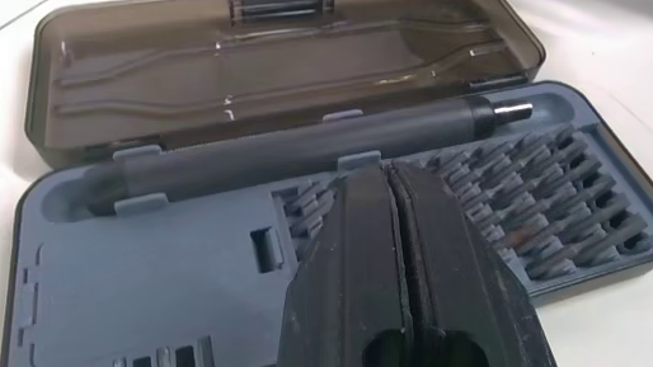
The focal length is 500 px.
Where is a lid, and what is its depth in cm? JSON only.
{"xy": [175, 71], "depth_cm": 20.9}
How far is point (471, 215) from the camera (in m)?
0.164
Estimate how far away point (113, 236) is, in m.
0.153
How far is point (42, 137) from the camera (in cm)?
18.0
